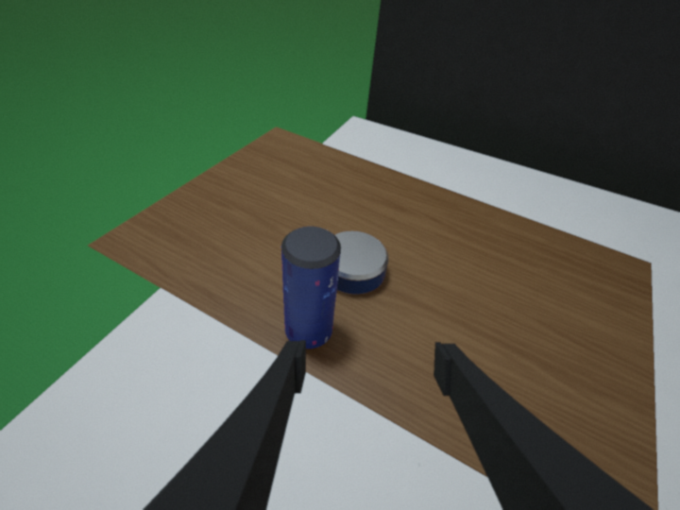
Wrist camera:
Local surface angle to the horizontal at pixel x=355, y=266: 0 deg
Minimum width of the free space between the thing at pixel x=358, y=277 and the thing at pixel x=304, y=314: 3.8 centimeters
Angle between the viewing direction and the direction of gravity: 45 deg
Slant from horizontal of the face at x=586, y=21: 90 deg
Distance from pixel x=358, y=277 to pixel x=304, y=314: 10.3 centimeters
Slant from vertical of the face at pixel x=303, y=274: 0 deg
